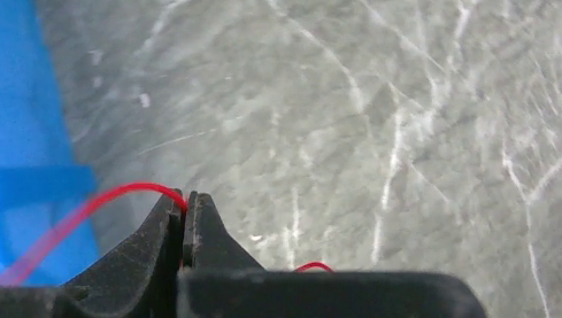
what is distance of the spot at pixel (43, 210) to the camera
21.8 cm
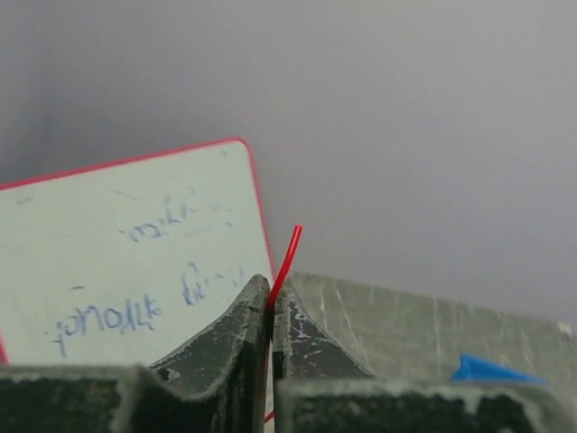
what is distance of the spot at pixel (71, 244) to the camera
59.4 cm
